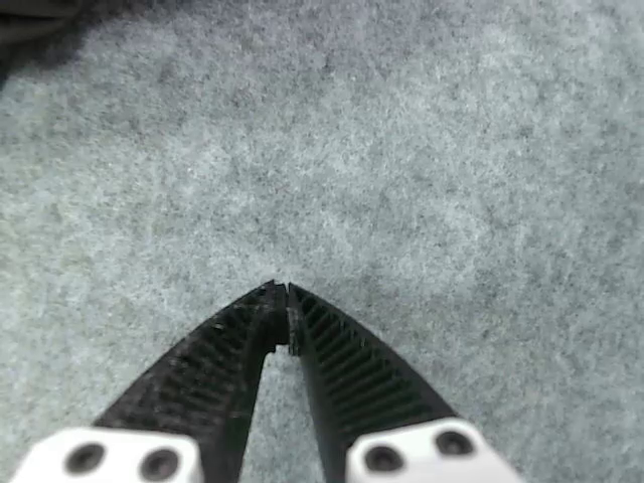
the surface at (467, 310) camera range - 13.4 cm
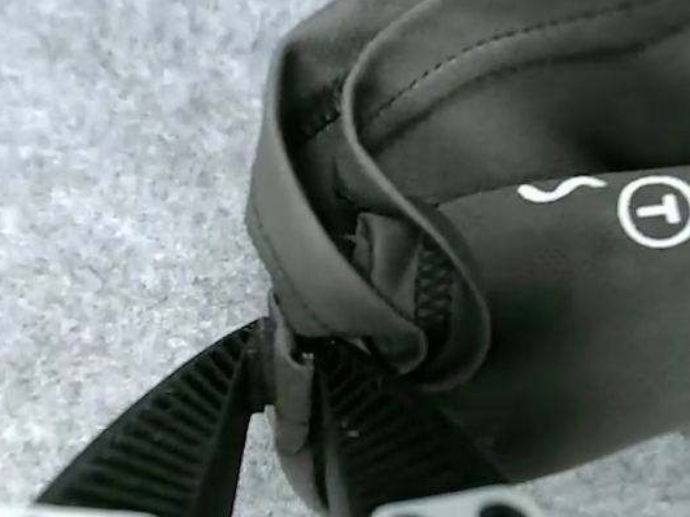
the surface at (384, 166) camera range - 10.9 cm
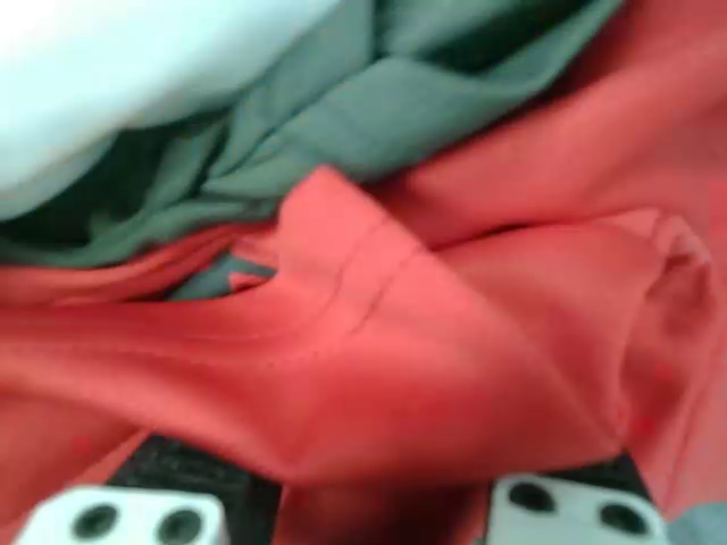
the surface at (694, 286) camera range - 12.3 cm
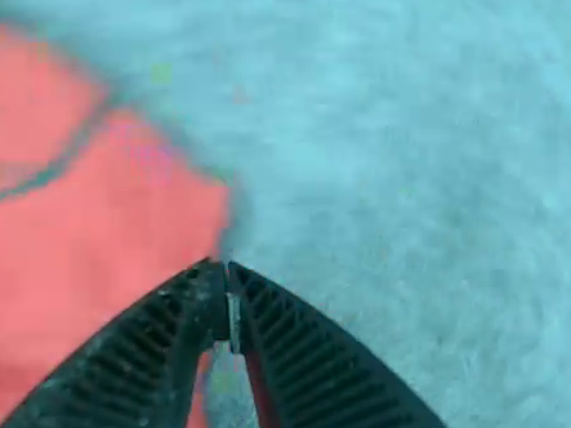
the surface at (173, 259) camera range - 18.8 cm
